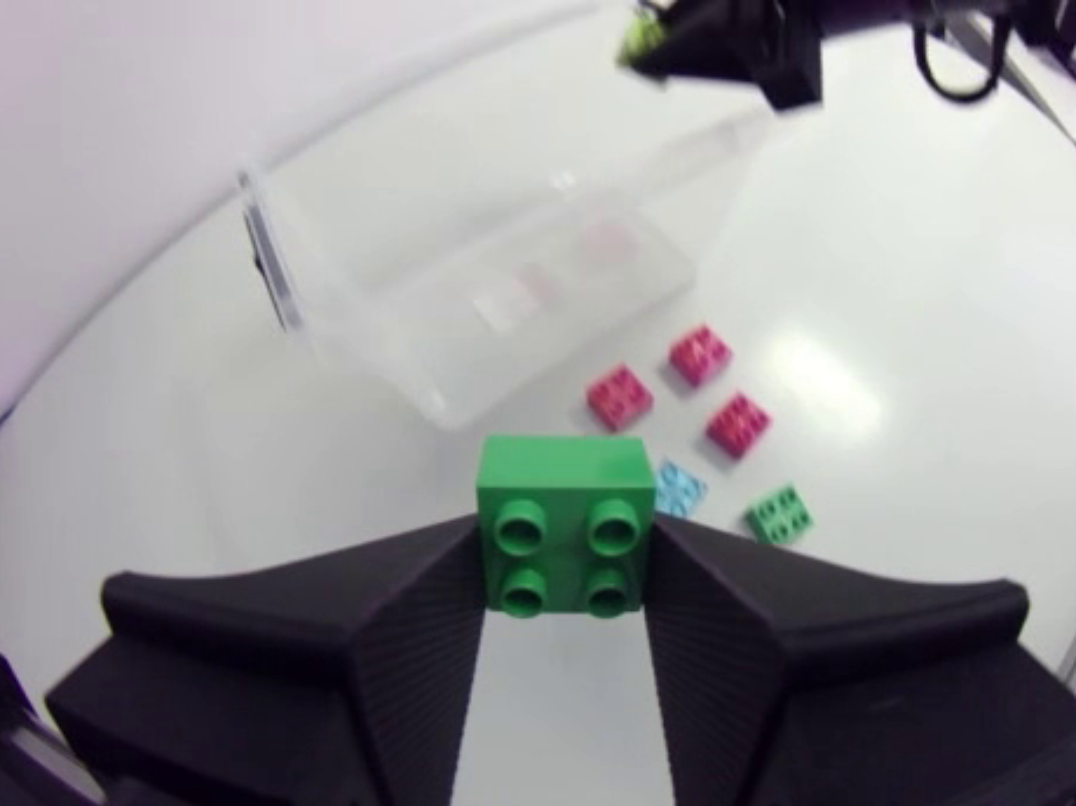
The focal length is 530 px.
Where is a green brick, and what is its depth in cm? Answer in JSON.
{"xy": [563, 483], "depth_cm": 9.3}
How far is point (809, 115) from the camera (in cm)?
49.1
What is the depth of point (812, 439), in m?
0.336
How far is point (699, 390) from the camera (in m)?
0.357
